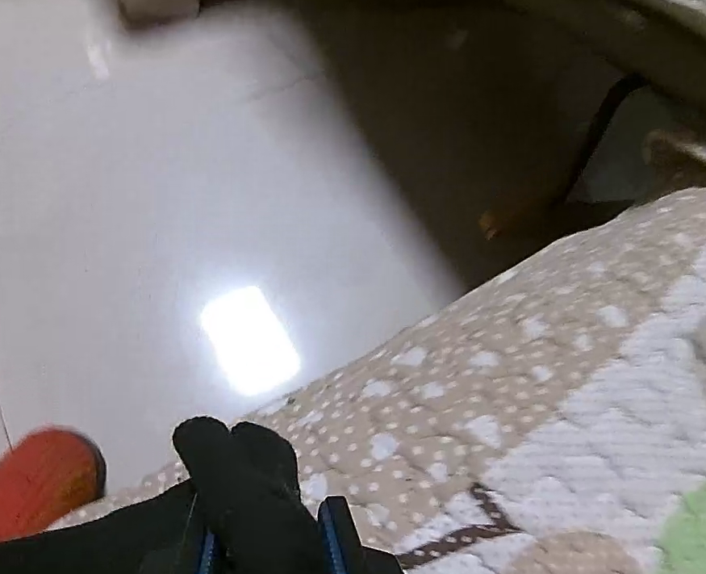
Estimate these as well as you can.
1. What distance separates the spot at (56, 105) from the heart-patterned quilt at (636, 470)?
34.2 in
2. the spot at (204, 236) further from lens than the heart-patterned quilt at (636, 470)
yep
3. The spot at (85, 484) or the spot at (300, 53): which one is farther away from the camera?
the spot at (300, 53)
4. Could you estimate how far the spot at (10, 305) is from the camera?
20.1 in
5. Estimate the camera's range to the spot at (310, 81).
29.5 in
6. Please report the distance between the lens and the spot at (56, 105).
26.7 in
7. From the spot at (85, 484), how far is the spot at (300, 53)?
28.6 in
